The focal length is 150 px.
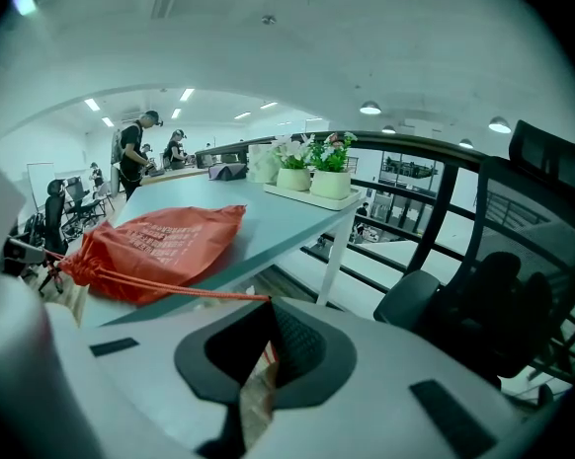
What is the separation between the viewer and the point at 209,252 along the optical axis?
7.09 inches

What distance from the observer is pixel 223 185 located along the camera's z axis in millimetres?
667

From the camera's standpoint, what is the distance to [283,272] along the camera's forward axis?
3.744 ft

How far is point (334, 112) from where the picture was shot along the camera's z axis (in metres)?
3.73

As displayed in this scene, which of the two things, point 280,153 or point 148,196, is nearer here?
point 280,153

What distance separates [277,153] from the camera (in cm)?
45.2

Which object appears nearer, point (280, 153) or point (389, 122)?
point (280, 153)

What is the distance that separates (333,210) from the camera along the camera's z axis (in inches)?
15.56

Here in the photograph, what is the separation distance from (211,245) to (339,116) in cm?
558.2

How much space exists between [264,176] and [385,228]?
2.097ft

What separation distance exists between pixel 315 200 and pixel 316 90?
4.12m

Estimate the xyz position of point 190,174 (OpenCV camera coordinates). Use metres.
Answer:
(-1.038, -0.597, 1.348)

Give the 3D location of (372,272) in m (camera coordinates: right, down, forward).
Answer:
(0.538, 0.272, 0.861)

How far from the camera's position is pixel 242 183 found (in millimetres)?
701

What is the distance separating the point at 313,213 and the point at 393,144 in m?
0.49

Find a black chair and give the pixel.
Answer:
(474,294)

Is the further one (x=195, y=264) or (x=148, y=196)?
(x=148, y=196)

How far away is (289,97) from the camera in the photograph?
272.2cm
